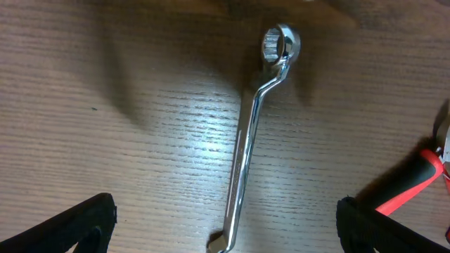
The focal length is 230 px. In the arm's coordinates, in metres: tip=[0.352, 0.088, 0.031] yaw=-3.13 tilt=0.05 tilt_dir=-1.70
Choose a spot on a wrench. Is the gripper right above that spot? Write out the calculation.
Wrench: pixel (280, 50)
Spot straight below the gripper: (224, 154)
Gap right in the image ≈ 0.023 m
Gap up in the image ≈ 0.061 m
Image right, in the arm's axes = (cos(yaw), sin(yaw)) = (cos(-3.13), sin(-3.13)) = (-1.000, -0.012)
Image up, in the arm's axes = (-sin(yaw), cos(yaw)) = (0.012, -1.000)
Move = gap right × image right + gap up × image up = 0.023 × (-1.000, -0.012) + 0.061 × (0.012, -1.000) = (-0.022, -0.061) m
Target = tip + move = (0.352, 0.088) + (-0.022, -0.061) = (0.330, 0.027) m
Length of the move = √((-0.022)² + (-0.061)²) = 0.065 m
Lined up (within 0.02 m)? 0.065 ≥ 0.02, so no
